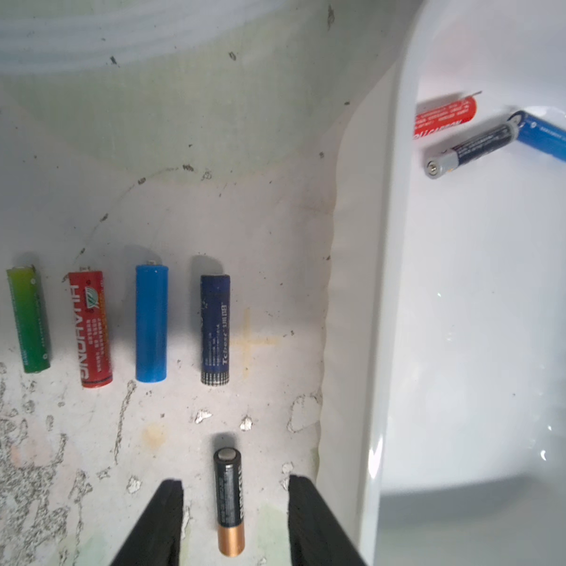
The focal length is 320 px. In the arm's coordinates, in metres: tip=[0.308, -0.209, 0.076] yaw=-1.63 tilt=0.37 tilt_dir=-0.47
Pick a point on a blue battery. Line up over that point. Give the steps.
Blue battery: pixel (152, 276)
Where the gripper would land: (217, 389)
Offset right in the picture ~ -0.027 m
Offset up in the picture ~ 0.053 m
Picture right, in the arm's axes = (cos(yaw), sin(yaw)) = (cos(-1.63), sin(-1.63)) = (-0.059, -0.998)
Picture up, in the arm's axes = (-sin(yaw), cos(yaw)) = (0.998, -0.059)
Move = offset right * picture right + offset up * picture up = -0.027 * (-0.059, -0.998) + 0.053 * (0.998, -0.059) = (0.054, 0.024) m
Goal = tip + move = (0.308, -0.209) + (0.054, 0.024) = (0.362, -0.185) m
Distance to move = sqrt(0.054**2 + 0.024**2) = 0.059 m
Already lined up (within 0.02 m)? 0.059 >= 0.02, so no
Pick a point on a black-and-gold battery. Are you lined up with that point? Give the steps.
Black-and-gold battery: pixel (227, 458)
Where the gripper would land: (217, 389)
Offset right in the picture ~ 0.005 m
Offset up in the picture ~ -0.029 m
Picture right, in the arm's axes = (cos(yaw), sin(yaw)) = (cos(-1.63), sin(-1.63)) = (-0.059, -0.998)
Picture up, in the arm's axes = (-sin(yaw), cos(yaw)) = (0.998, -0.059)
Move = offset right * picture right + offset up * picture up = 0.005 * (-0.059, -0.998) + (-0.029) * (0.998, -0.059) = (-0.029, -0.003) m
Goal = tip + move = (0.308, -0.209) + (-0.029, -0.003) = (0.279, -0.212) m
Distance to move = sqrt((-0.029)**2 + (-0.003)**2) = 0.029 m
Lined up (within 0.02 m)? 0.029 >= 0.02, so no
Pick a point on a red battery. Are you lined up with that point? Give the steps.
Red battery: pixel (86, 281)
Where the gripper would land: (217, 389)
Offset right in the picture ~ -0.054 m
Offset up in the picture ~ 0.052 m
Picture right, in the arm's axes = (cos(yaw), sin(yaw)) = (cos(-1.63), sin(-1.63)) = (-0.059, -0.998)
Picture up, in the arm's axes = (-sin(yaw), cos(yaw)) = (0.998, -0.059)
Move = offset right * picture right + offset up * picture up = -0.054 * (-0.059, -0.998) + 0.052 * (0.998, -0.059) = (0.055, 0.051) m
Goal = tip + move = (0.308, -0.209) + (0.055, 0.051) = (0.363, -0.158) m
Distance to move = sqrt(0.055**2 + 0.051**2) = 0.075 m
Lined up (within 0.02 m)? 0.075 >= 0.02, so no
